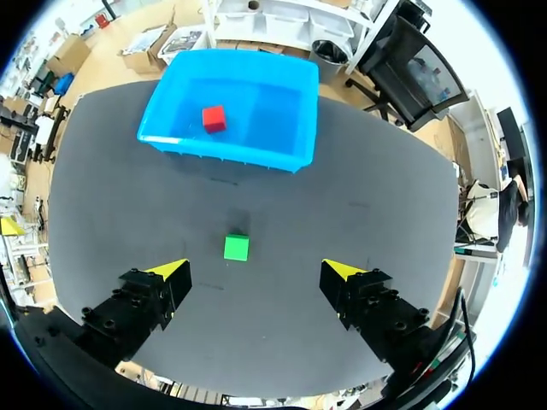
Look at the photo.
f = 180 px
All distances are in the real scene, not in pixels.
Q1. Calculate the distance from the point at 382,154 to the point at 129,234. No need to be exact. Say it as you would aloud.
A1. Forty-six centimetres

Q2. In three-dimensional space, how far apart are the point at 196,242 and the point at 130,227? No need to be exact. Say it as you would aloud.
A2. Twelve centimetres

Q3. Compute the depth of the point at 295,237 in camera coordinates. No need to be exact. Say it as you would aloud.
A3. Twenty-five centimetres

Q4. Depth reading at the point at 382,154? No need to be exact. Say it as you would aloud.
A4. Twenty-seven centimetres

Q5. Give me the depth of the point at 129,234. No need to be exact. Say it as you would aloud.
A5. Twenty-four centimetres

